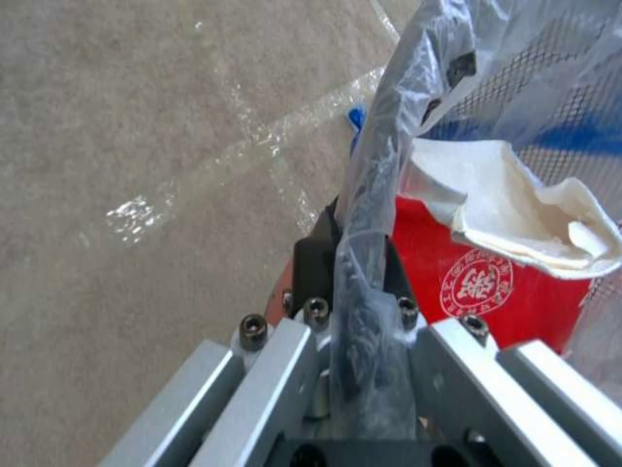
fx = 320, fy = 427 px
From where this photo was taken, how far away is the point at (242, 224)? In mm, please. about 480 millimeters
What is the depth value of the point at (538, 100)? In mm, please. about 158 millimeters
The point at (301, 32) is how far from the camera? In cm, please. about 69.8 centimeters
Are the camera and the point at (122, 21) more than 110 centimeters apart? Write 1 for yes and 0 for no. 0
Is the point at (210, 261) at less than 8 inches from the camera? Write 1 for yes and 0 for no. 0
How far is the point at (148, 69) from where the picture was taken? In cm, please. about 49.3 centimeters
